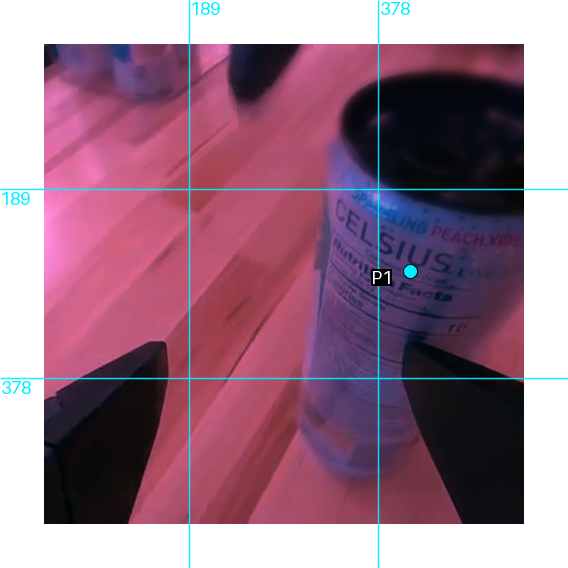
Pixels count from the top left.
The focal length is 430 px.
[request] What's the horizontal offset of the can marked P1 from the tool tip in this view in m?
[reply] right 0.025
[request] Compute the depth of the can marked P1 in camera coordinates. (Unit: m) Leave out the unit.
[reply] 0.097
